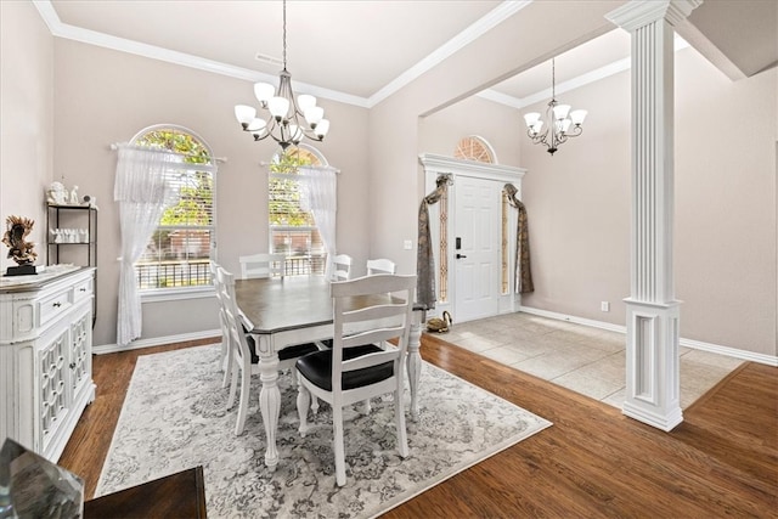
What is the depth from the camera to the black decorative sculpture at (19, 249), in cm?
191.3
